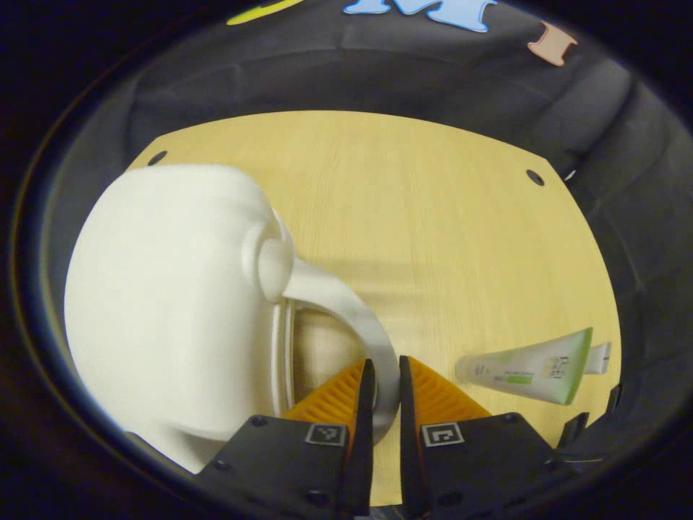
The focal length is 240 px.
Operator: Quick check: how far is pixel (468, 144) from pixel (388, 196) (centimeters)? Digits only.
Robot: 26.9
Operator: Pixel (467, 190) vs pixel (442, 128): is the first one farther from the camera? Answer yes or no.
Robot: No.
Operator: Quick one: depth of pixel (362, 141) (centimeters)? Digits only.
Robot: 33.9
Operator: What's the z-distance of pixel (484, 130) from the camera (centimeters)? Digits only.
Robot: 59.0
Operator: which is deeper pixel (468, 144) or pixel (401, 239)
Robot: pixel (468, 144)
Operator: Range to pixel (388, 196) (centimeters)? Digits only.
Robot: 28.8
